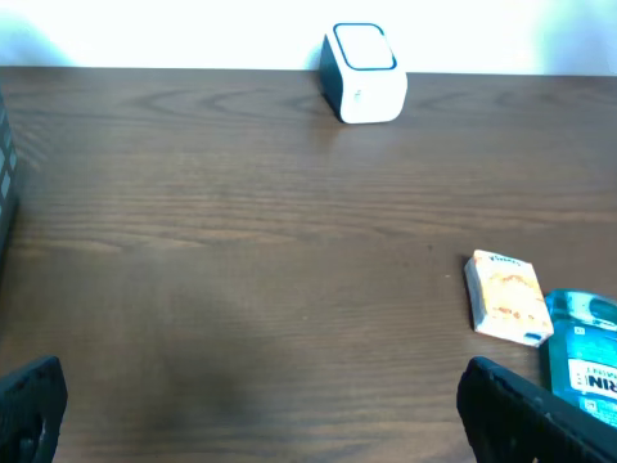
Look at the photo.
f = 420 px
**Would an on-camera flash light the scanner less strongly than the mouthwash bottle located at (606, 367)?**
yes

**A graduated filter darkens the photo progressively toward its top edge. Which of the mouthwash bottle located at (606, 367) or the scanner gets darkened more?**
the scanner

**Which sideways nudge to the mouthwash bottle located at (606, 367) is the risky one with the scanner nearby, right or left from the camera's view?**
left

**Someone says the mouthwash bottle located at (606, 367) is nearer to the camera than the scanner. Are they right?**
yes

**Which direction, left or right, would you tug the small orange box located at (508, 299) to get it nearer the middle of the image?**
left

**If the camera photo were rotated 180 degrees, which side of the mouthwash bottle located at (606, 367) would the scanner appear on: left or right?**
right

